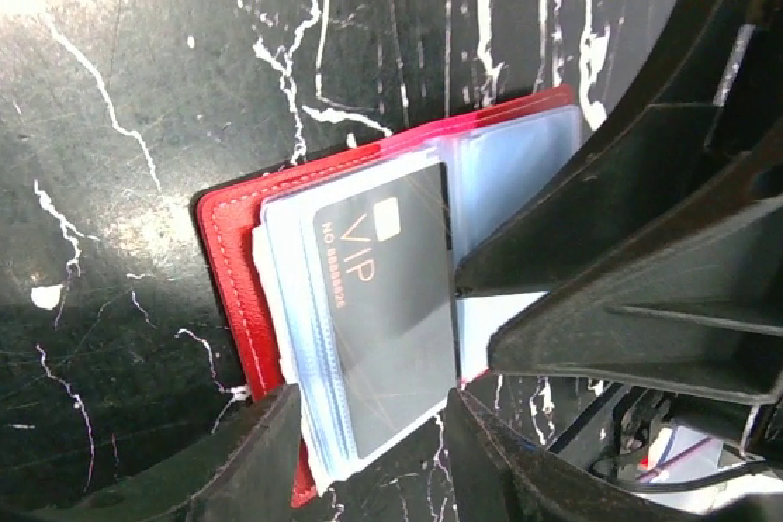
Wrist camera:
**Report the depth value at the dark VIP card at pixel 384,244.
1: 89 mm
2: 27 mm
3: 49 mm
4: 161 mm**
4: 161 mm

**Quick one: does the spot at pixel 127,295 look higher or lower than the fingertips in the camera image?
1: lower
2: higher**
2: higher

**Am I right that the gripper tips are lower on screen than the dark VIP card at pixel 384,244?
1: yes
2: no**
1: yes

